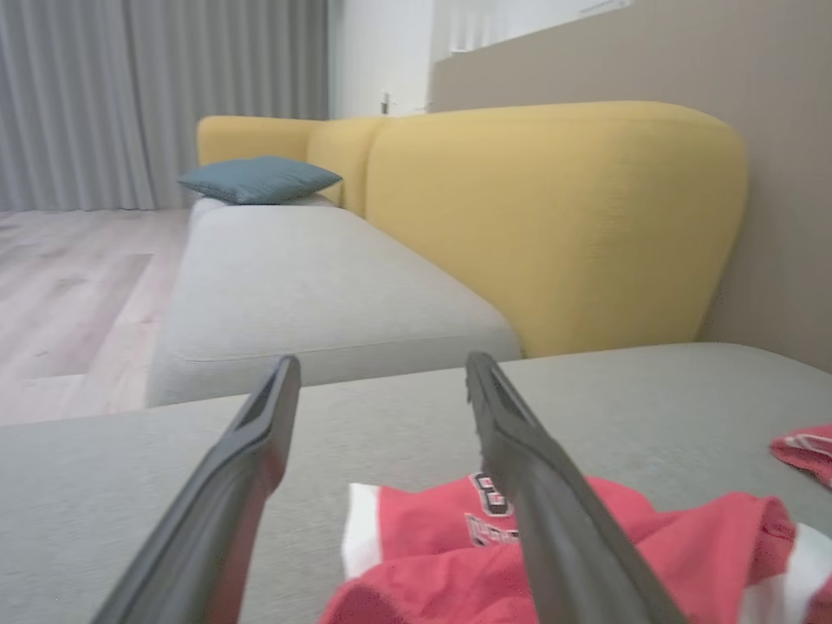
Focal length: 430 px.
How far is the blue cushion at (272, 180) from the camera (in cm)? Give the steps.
True span ≈ 64.5 cm
Edge pixels: (179, 180), (341, 180)
Span in pixels = 341 - 179 = 162 px
Depth = focal length × true span / span in pixels = 430 × 64.5 / 162 = 171.2 cm
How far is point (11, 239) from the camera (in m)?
2.260
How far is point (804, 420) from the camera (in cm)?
38.9
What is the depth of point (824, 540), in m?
0.191
